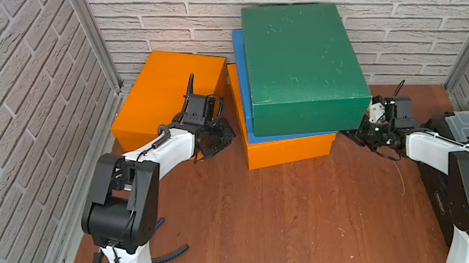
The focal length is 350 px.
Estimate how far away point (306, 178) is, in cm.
99.8
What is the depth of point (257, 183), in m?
0.991
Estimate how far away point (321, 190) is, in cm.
98.0
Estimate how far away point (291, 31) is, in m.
0.859
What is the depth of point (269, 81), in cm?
74.2
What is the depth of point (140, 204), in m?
0.510
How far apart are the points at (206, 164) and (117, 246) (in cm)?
49.8
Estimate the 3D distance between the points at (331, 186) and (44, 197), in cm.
74.8
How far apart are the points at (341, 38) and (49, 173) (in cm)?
81.0
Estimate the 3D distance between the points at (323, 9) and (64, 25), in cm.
70.3
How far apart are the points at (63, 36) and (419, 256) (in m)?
1.090
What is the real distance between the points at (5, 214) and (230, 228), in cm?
49.6
